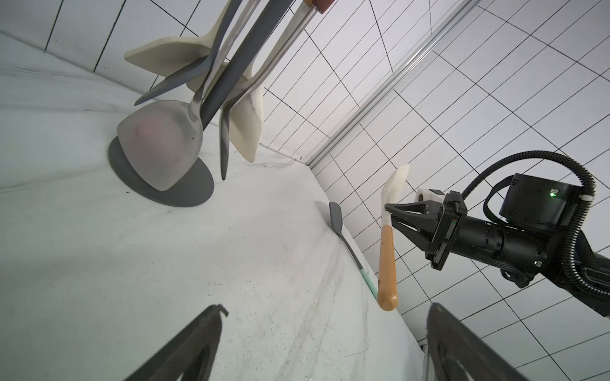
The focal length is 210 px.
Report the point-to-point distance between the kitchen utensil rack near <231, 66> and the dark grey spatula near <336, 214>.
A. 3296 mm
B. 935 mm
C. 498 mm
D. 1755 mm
C
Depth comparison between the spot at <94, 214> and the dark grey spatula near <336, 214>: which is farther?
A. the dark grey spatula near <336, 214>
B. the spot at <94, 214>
A
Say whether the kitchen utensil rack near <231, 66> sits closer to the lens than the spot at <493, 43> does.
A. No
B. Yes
B
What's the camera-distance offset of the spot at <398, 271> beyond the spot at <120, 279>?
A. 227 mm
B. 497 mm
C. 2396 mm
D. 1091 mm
B
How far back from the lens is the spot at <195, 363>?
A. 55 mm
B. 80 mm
B
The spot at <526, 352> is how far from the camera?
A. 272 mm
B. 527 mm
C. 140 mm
B
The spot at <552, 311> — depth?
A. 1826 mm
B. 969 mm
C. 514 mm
C
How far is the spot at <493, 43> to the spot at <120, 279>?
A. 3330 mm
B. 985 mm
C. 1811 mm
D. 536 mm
B
